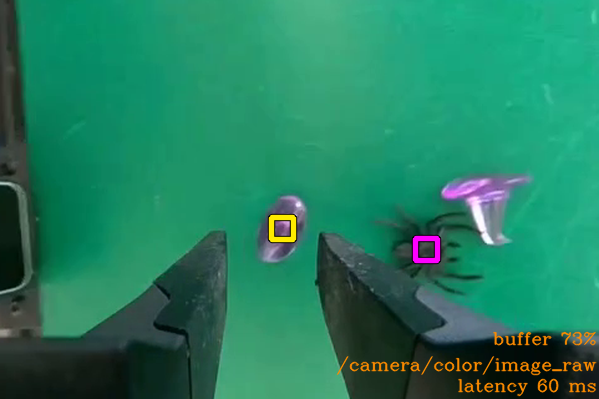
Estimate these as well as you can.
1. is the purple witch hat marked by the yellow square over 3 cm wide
Nope.
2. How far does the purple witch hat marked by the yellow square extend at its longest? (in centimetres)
About 2.3 cm.
